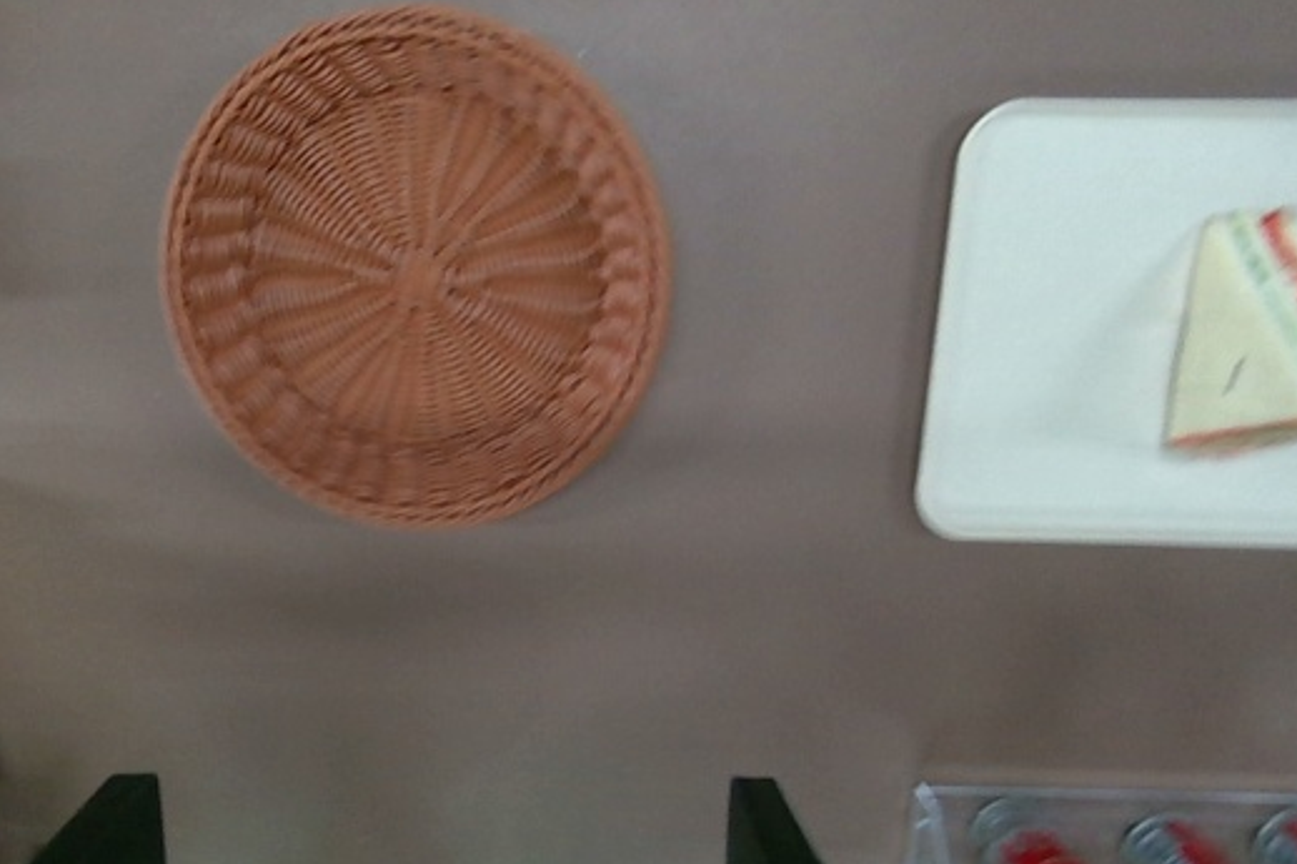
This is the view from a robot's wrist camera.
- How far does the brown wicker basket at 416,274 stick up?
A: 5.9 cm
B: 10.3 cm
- A
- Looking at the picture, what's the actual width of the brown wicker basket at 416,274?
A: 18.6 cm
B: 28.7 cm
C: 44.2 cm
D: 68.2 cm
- B
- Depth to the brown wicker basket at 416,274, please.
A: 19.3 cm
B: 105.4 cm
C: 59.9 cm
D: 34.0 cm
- C
